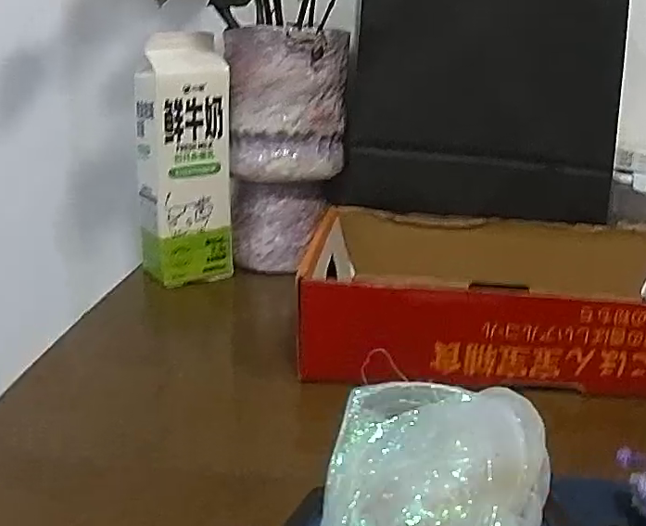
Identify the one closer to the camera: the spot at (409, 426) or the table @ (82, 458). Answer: The spot at (409, 426).
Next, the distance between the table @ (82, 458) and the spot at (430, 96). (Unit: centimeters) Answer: Approx. 44.3 cm.
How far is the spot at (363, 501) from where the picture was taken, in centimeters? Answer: Approx. 12.0 cm.
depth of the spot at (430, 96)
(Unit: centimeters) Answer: Approx. 63.1 cm.
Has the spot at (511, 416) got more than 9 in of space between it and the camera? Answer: No.
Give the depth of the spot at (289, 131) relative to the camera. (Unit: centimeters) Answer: Approx. 63.7 cm.
